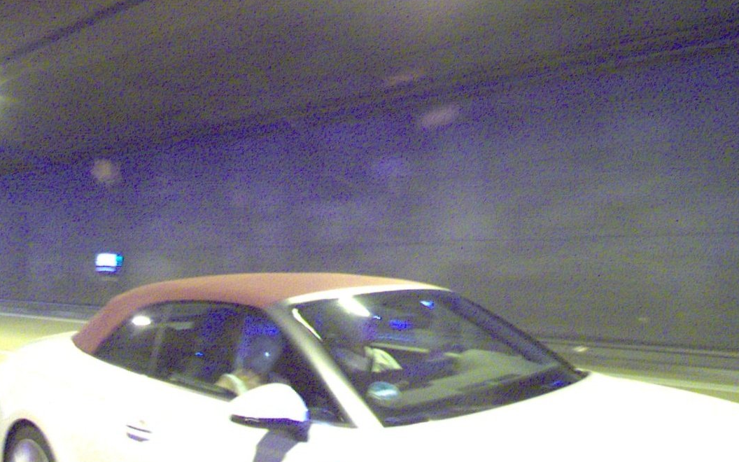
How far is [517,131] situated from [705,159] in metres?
2.91

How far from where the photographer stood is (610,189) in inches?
411

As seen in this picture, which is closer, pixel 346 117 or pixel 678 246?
pixel 678 246

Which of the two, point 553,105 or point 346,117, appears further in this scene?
point 346,117

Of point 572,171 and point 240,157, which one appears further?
point 240,157

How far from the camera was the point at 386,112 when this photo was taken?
13.3 m

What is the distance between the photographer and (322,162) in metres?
14.3

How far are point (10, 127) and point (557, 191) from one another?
1370 cm

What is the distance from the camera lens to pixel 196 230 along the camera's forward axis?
16727 mm

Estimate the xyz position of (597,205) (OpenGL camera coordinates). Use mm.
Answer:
(3407, 369, -10535)

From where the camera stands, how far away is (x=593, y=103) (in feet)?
35.2

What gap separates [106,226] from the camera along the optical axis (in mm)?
19323

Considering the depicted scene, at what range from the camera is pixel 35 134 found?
18.3 metres

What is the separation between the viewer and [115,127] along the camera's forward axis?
56.9 feet

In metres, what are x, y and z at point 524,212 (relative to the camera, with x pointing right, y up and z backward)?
(2.48, 0.29, -11.28)

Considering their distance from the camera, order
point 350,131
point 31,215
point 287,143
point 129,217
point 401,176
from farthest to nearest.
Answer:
point 31,215 → point 129,217 → point 287,143 → point 350,131 → point 401,176

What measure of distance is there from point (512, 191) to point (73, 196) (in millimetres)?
14464

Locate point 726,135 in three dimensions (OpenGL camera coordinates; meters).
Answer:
(4.78, 1.24, -9.52)

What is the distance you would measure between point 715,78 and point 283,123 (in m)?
8.50

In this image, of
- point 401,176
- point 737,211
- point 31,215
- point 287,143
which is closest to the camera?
point 737,211

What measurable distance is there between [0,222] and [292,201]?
46.9ft

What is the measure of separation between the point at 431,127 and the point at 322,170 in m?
2.71

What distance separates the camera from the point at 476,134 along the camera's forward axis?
11949 millimetres
